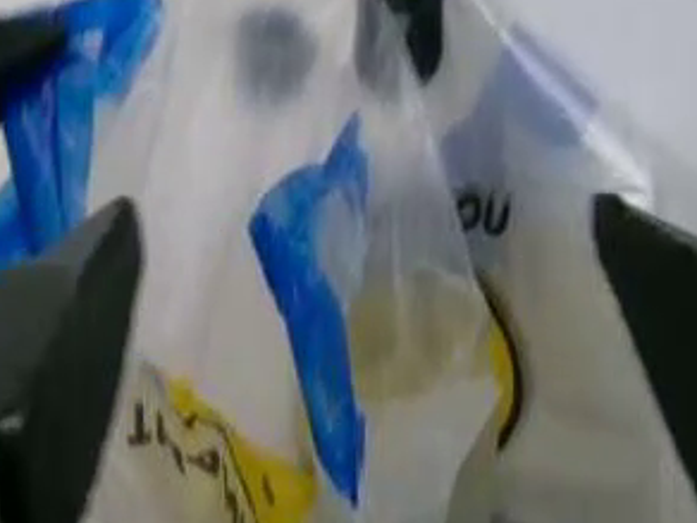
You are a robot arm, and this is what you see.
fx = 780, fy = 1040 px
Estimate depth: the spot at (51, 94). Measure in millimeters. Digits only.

293

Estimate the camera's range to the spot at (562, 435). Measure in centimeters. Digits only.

46.5

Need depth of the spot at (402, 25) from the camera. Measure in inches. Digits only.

18.1

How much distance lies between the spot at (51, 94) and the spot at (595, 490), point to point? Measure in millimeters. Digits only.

341

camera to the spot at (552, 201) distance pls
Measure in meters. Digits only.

0.436

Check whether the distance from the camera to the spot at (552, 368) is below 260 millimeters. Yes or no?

no

